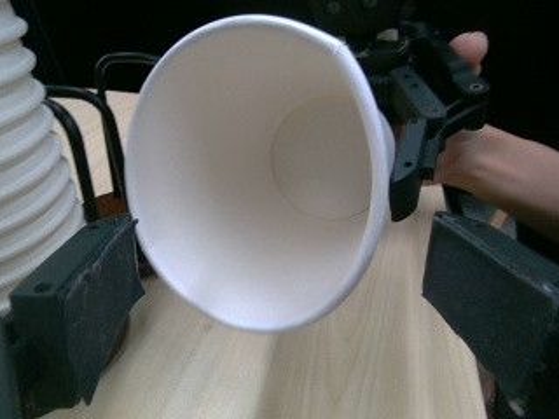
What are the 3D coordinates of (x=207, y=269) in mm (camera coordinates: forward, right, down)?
(130, -25, 21)

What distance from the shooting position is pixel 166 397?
189mm

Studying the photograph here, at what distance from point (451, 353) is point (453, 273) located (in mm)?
182

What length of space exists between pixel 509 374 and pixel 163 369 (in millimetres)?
180

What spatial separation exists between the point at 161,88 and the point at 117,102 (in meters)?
0.50

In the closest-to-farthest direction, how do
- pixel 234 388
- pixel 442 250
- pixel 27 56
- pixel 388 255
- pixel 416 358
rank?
pixel 442 250 → pixel 27 56 → pixel 234 388 → pixel 416 358 → pixel 388 255

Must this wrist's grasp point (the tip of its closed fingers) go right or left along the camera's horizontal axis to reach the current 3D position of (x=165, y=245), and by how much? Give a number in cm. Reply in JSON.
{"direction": "left", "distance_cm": 3.8}

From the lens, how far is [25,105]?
0.13 meters

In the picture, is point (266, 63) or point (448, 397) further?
point (448, 397)

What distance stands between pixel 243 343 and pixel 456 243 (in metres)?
0.17

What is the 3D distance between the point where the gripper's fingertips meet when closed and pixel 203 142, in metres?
0.05

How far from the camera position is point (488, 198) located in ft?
0.92

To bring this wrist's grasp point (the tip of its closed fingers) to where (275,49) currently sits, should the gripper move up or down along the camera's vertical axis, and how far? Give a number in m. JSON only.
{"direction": "up", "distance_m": 0.052}

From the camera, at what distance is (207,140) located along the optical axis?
134 millimetres

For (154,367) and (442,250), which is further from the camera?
(154,367)

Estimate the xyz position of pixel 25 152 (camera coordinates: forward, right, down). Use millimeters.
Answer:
(133, -95, -21)

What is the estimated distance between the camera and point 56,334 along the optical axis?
5.9 cm

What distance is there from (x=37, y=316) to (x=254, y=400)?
0.520 feet

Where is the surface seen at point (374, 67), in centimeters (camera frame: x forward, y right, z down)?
(19.8, 4.8, -7.3)

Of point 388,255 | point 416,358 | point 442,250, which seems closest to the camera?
point 442,250

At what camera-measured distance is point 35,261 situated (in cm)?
15.0

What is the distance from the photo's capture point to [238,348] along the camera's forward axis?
21.7cm

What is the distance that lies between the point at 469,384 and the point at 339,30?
0.662 feet

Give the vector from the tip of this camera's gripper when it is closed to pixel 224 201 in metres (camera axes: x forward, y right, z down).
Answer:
(0.029, -0.020, -0.011)

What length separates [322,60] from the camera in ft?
0.34

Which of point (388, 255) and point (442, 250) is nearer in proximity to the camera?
point (442, 250)

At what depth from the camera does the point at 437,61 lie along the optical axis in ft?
0.61
